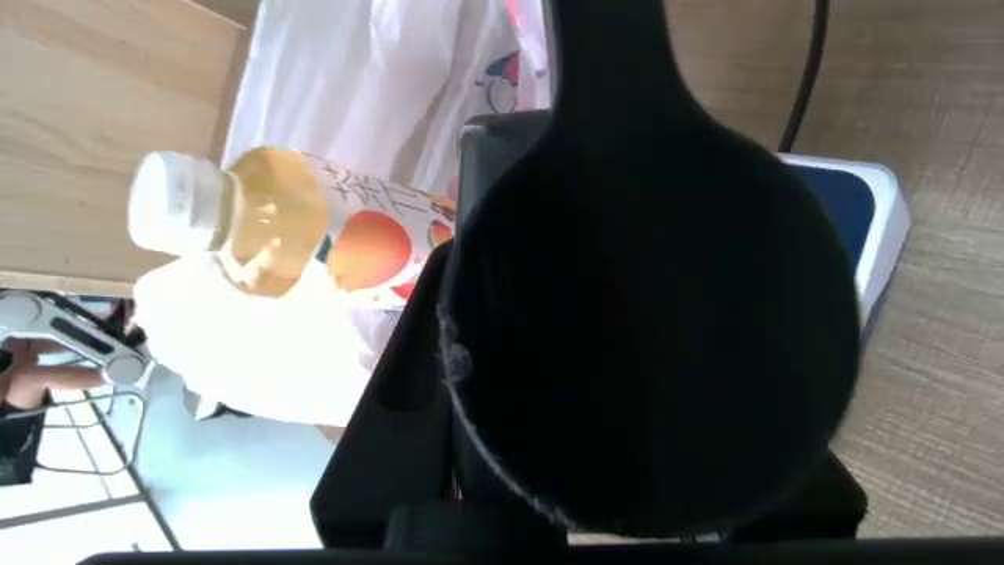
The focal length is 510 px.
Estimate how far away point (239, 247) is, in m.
0.209
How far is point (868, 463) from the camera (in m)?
0.183
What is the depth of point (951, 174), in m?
0.180
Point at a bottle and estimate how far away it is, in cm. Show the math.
Location: (280, 212)
Endpoints: (283, 293), (297, 153)
Size in pixels = √((297 − 283)² + (293 − 153)²) = 141 px
Physical size ≈ 6.4 cm
Distance = focal length × physical size / size in pixels = 510 × 6.4 / 141 = 23.1 cm
